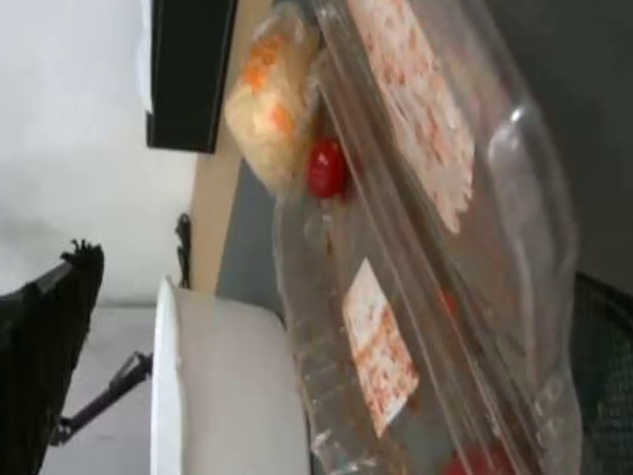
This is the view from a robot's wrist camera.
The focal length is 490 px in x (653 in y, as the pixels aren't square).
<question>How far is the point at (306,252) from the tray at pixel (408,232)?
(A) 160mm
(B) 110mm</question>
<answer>(B) 110mm</answer>
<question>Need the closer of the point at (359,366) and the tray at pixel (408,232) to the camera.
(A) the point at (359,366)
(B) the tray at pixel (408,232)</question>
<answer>(B) the tray at pixel (408,232)</answer>
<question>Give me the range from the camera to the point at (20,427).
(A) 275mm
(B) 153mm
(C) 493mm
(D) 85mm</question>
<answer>(D) 85mm</answer>
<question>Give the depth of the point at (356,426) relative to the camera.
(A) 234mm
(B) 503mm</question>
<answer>(A) 234mm</answer>
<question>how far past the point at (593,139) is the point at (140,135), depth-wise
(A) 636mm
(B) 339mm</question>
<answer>(A) 636mm</answer>
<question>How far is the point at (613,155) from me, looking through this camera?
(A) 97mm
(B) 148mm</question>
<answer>(B) 148mm</answer>
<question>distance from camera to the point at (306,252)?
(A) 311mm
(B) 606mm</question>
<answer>(A) 311mm</answer>
